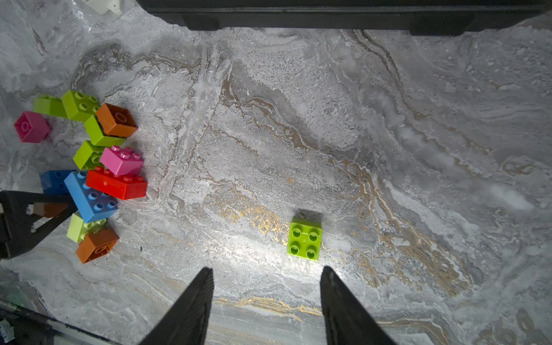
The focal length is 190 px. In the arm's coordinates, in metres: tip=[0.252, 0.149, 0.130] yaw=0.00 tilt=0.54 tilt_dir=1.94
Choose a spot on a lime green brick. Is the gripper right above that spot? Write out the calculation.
Lime green brick: at (305, 231)
Where the gripper would land: (290, 226)
Gap right in the picture ≈ 0.016 m
Gap up in the picture ≈ -0.004 m
Picture right, in the arm's axes = (cos(yaw), sin(yaw)) = (cos(0.00), sin(0.00)) = (1.000, 0.000)
Picture up, in the arm's axes = (-sin(yaw), cos(yaw)) = (0.000, 1.000)
Move = gap right × picture right + gap up × picture up = 0.016 × (1.000, 0.000) + (-0.004) × (0.000, 1.000) = (0.016, -0.004) m
Target = tip + move = (0.252, 0.149) + (0.016, -0.004) = (0.268, 0.145) m
Distance to move = √(0.016² + (-0.004)²) = 0.016 m
Lined up (within 0.02 m)? 0.016 < 0.02, so yes
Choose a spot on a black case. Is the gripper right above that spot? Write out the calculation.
Black case: at (430, 17)
Where the gripper would land: (290, 226)
Gap right in the picture ≈ 0.114 m
Gap up in the picture ≈ 0.166 m
Picture right, in the arm's axes = (cos(yaw), sin(yaw)) = (cos(0.00), sin(0.00)) = (1.000, 0.000)
Picture up, in the arm's axes = (-sin(yaw), cos(yaw)) = (0.000, 1.000)
Move = gap right × picture right + gap up × picture up = 0.114 × (1.000, 0.000) + 0.166 × (0.000, 1.000) = (0.114, 0.166) m
Target = tip + move = (0.252, 0.149) + (0.114, 0.166) = (0.366, 0.315) m
Distance to move = √(0.114² + 0.166²) = 0.201 m
Lined up (within 0.02 m)? 0.201 ≥ 0.02, so no
